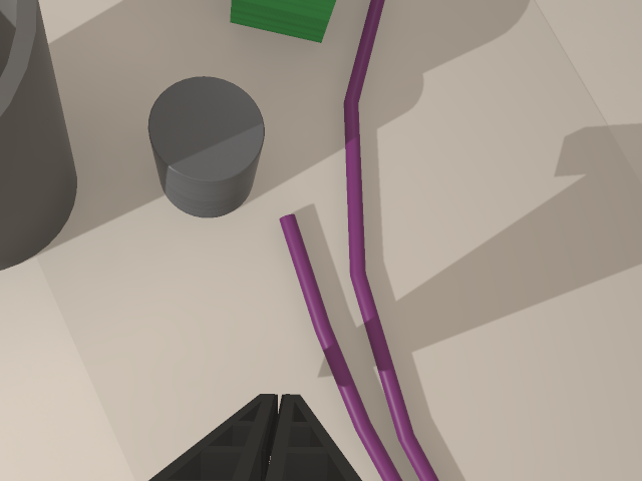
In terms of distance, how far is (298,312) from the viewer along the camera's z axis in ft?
0.580

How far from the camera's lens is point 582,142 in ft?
0.707

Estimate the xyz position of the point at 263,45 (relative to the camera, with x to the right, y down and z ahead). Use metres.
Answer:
(-0.021, -0.070, 0.196)

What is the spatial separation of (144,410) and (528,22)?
0.207 m

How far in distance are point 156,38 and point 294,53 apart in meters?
0.048

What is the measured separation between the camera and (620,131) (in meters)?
0.221

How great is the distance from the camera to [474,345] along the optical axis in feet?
0.612

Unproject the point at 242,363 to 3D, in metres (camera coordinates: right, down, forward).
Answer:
(-0.025, 0.038, 0.170)

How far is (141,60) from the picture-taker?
7.31 inches

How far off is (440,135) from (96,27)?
0.126m

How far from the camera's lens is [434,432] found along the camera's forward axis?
6.96 inches

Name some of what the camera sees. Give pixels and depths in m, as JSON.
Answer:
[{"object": "cylinder", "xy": [206, 144], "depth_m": 0.145}]

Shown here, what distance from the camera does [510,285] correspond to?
19.5 centimetres

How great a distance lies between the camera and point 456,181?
200 mm

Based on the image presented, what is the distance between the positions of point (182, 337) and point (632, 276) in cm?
16.8

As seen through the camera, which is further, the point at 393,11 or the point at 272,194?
the point at 393,11

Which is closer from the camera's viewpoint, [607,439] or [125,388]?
[125,388]

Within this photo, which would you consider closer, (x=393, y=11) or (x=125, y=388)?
(x=125, y=388)
